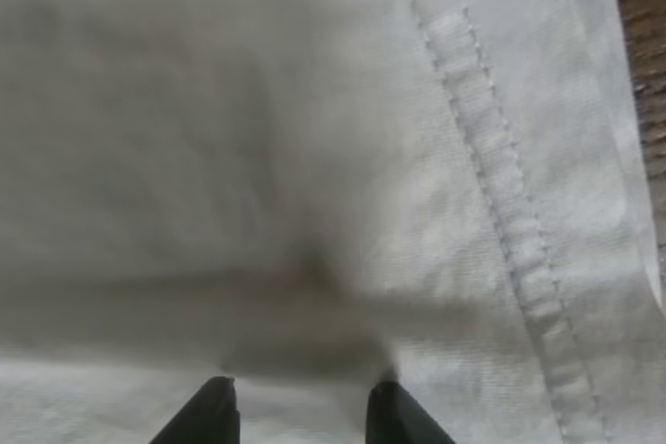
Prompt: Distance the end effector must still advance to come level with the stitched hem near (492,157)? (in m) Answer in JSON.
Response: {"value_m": 0.010}

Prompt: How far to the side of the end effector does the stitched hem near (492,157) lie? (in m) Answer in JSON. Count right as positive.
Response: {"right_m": 0.030}

